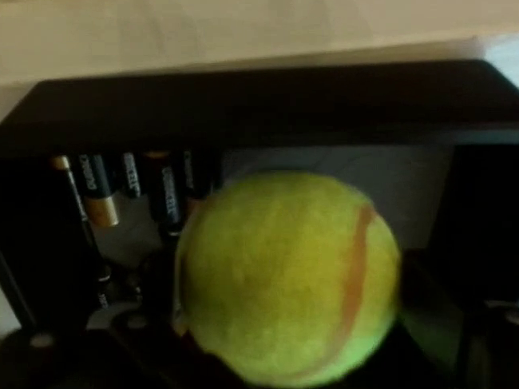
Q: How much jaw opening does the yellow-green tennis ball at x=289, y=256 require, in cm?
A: 5.9
